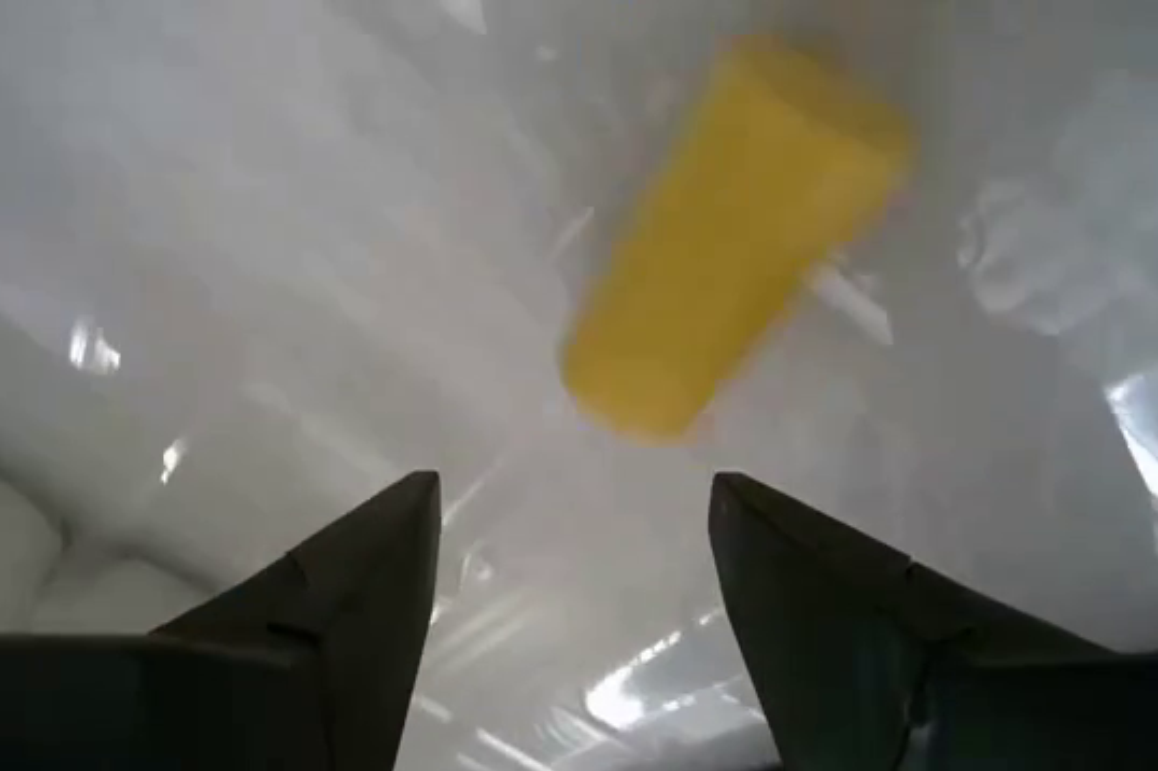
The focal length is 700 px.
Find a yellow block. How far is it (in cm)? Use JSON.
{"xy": [778, 181], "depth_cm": 9.8}
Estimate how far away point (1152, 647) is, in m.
0.163
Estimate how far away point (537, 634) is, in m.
0.229
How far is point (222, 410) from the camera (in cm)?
19.8
